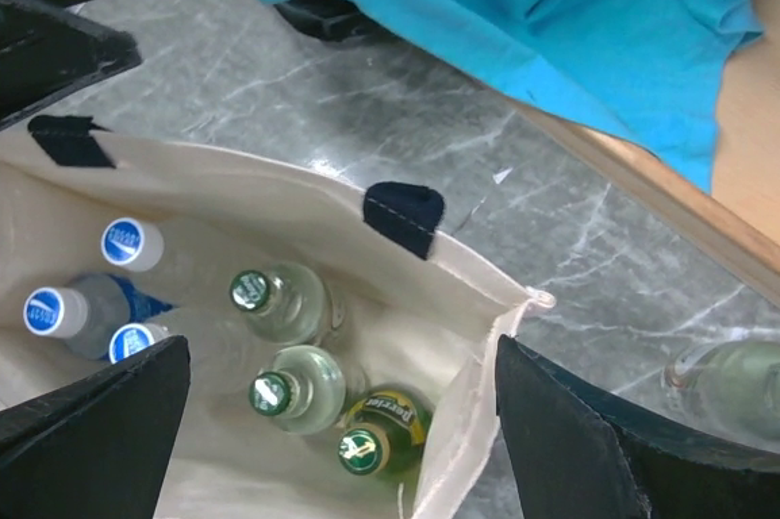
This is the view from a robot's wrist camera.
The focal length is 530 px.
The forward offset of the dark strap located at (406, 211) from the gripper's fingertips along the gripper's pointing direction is 9 cm.
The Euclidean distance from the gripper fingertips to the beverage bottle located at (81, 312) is 25 cm.
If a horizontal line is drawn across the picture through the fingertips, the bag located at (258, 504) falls below it.
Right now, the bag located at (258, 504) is 17 cm from the gripper tips.
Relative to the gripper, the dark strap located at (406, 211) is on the right.
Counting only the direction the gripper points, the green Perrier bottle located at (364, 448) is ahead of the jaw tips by 4 cm.
